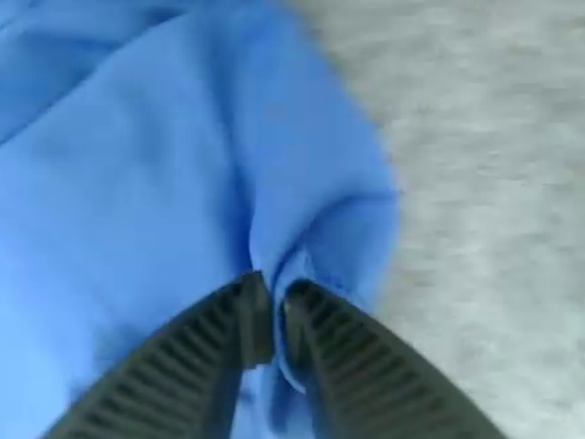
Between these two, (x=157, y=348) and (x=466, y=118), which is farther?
(x=466, y=118)

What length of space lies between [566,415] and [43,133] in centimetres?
16.8

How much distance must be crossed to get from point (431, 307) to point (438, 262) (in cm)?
1.3

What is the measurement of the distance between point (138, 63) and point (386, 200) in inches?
2.97

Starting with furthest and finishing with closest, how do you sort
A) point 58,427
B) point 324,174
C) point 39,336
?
point 39,336, point 324,174, point 58,427

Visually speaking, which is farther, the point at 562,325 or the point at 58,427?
the point at 562,325

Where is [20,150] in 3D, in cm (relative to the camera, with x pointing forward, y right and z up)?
(16.8, -7.5, 1.9)

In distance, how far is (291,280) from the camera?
148 mm

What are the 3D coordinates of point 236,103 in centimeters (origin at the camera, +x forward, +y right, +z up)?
(15.7, -1.5, 3.0)

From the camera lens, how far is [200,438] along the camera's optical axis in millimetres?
89

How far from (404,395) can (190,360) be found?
0.119 feet

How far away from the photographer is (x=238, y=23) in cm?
15.6

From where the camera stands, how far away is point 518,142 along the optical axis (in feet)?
0.53

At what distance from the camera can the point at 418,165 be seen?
169 millimetres

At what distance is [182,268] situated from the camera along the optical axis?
6.64 inches

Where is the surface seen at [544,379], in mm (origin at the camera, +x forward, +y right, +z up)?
(175, 72, -46)

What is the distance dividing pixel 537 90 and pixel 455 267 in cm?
5.3

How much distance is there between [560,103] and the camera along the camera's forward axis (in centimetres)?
15.9

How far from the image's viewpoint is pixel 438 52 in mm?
161

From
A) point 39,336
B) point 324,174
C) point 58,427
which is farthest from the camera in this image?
point 39,336

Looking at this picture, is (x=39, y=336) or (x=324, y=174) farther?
(x=39, y=336)

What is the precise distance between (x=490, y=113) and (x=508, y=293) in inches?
2.02

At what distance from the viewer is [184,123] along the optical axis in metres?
0.16
